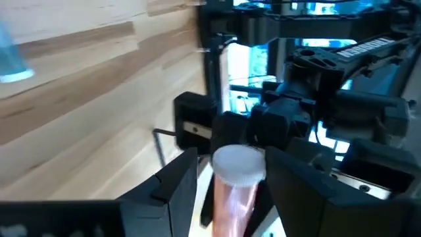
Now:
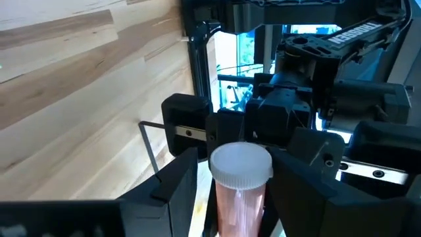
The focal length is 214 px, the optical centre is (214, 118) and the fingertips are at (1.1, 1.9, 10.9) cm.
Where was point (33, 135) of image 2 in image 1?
[53, 140]
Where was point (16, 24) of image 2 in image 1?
[48, 35]
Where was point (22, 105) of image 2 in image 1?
[46, 111]
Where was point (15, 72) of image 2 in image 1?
[42, 80]
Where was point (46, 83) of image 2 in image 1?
[69, 90]
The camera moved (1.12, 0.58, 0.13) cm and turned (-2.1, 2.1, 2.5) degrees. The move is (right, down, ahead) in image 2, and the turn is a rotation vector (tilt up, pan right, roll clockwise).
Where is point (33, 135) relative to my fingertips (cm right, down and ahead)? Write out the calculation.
Same point in image 1: (53, 140)
Lens distortion: small
Without the rotation = (53, 140) rotated by (2.1, -2.1, -2.5) degrees = (42, 140)
Disparity in x = 42 - 33 = 9 px, too small to triangulate
Depth by eye ≈ 25.0 cm
Right of the camera ≈ -21.6 cm
Down from the camera ≈ 2.1 cm
Offset = (right, down, depth) - fingertips = (-21.6, 2.1, 25.0) - (1.1, 1.9, 10.9) = (-22.7, 0.2, 14.1) cm
Between the fingers? no
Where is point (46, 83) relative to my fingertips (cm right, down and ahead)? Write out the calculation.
Same point in image 1: (69, 90)
Lens distortion: small
Without the rotation = (69, 90) rotated by (2.1, -2.1, -2.5) degrees = (55, 88)
Disparity in x = 55 - 46 = 9 px, too small to triangulate
Depth by eye ≈ 25.3 cm
Right of the camera ≈ -20.3 cm
Down from the camera ≈ -4.2 cm
Offset = (right, down, depth) - fingertips = (-20.3, -4.2, 25.3) - (1.1, 1.9, 10.9) = (-21.4, -6.1, 14.4) cm
Between the fingers? no
